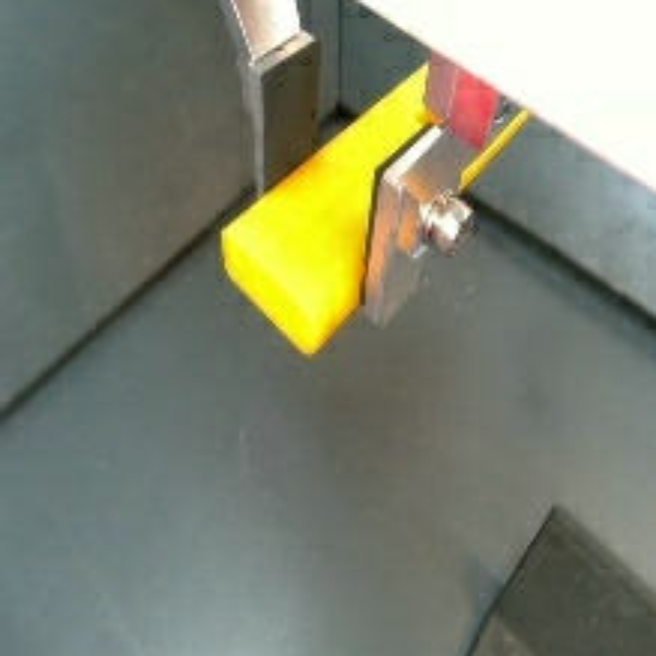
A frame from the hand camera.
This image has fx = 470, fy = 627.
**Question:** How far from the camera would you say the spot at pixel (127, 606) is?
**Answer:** Around 18.6 cm.

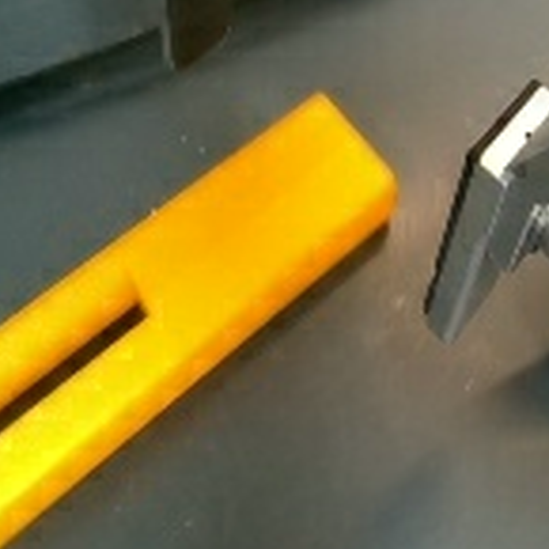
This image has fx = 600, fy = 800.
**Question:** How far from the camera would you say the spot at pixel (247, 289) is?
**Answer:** Around 15.9 cm.

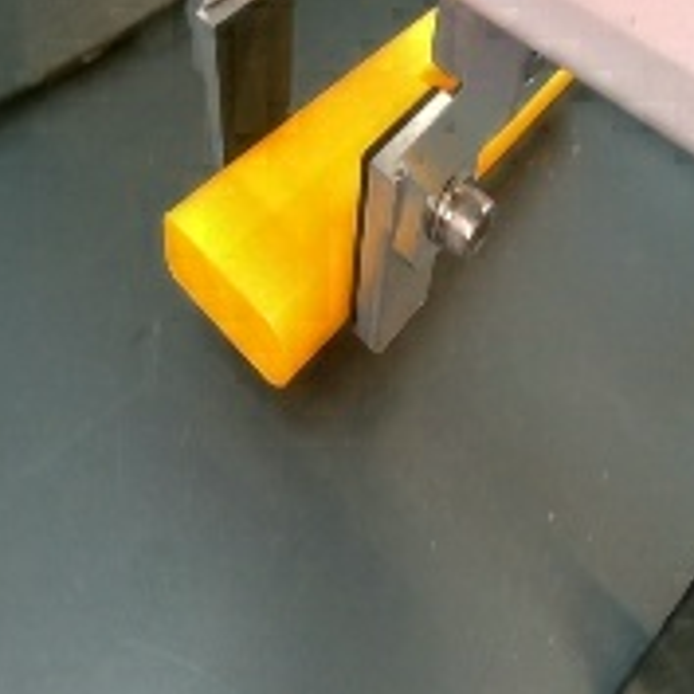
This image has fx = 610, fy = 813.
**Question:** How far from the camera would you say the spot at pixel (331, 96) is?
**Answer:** Around 15.6 cm.

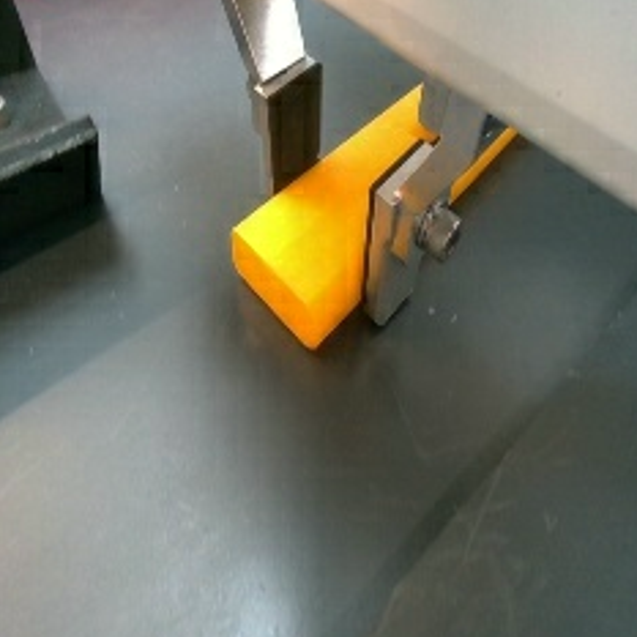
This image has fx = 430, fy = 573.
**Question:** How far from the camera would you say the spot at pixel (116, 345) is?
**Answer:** Around 13.1 cm.

